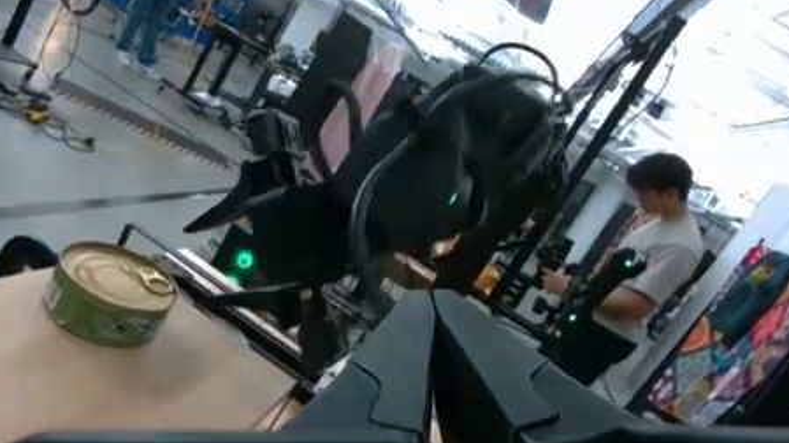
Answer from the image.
how far is the green-labelled tuna tin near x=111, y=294 in front of gripper along the direction its pointing
253 millimetres.
Is the green-labelled tuna tin left or right of the robot hand?
For the green-labelled tuna tin, it's left.
